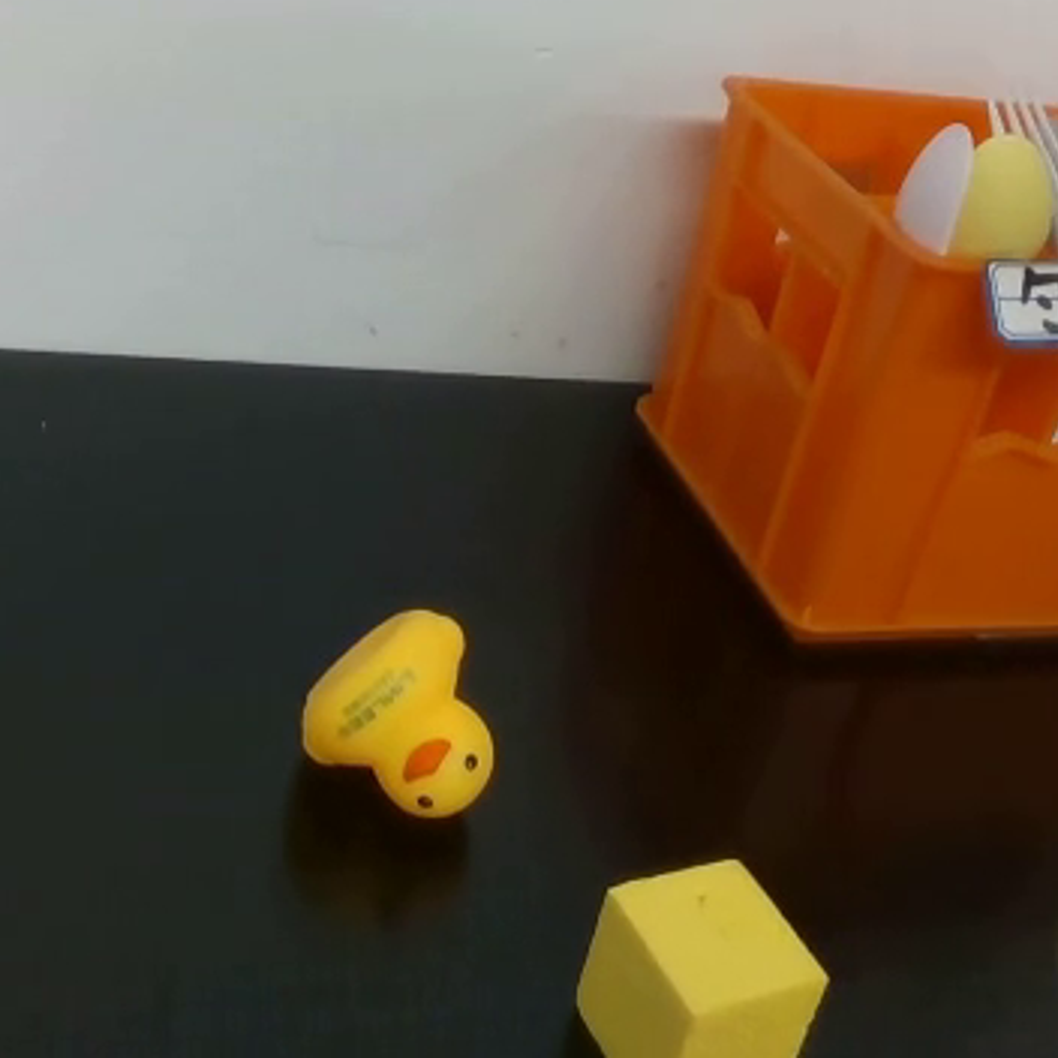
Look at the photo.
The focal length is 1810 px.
the yellow toy duck physical width:
5 cm
camera-nearest of the orange cutlery holder and the yellow toy duck:
The yellow toy duck
viewer distance to the yellow cube:
39 cm
the yellow toy duck at pixel (404, 719) / the orange cutlery holder at pixel (978, 488) distance:
20 cm
